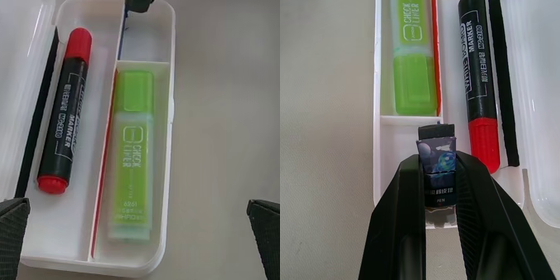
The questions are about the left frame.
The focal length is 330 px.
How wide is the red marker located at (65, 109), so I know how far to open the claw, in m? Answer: Around 0.017 meters.
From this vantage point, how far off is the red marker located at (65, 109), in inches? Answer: Around 7.9 inches.
